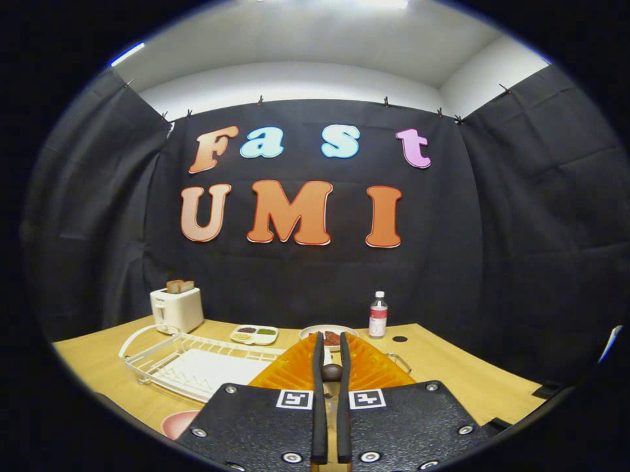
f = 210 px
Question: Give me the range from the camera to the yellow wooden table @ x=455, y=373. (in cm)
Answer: Around 32.1 centimeters.

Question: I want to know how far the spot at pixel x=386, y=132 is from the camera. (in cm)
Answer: Around 95.9 centimeters.

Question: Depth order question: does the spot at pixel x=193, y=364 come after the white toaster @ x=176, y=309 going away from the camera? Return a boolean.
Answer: False

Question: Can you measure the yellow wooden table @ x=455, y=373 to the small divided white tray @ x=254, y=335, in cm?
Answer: Around 62.6 centimeters.

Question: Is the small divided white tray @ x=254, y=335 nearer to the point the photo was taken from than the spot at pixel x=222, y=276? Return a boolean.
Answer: True

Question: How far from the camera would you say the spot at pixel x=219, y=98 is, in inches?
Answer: Around 39.5 inches.

